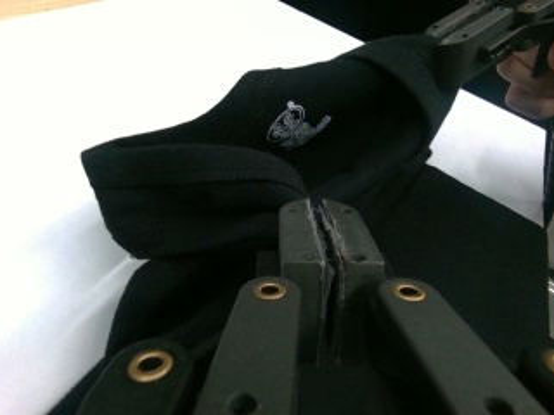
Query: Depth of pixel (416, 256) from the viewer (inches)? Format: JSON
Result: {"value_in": 10.4}
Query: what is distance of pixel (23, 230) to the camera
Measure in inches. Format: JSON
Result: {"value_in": 8.1}
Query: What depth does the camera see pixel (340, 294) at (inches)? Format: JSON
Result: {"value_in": 3.2}
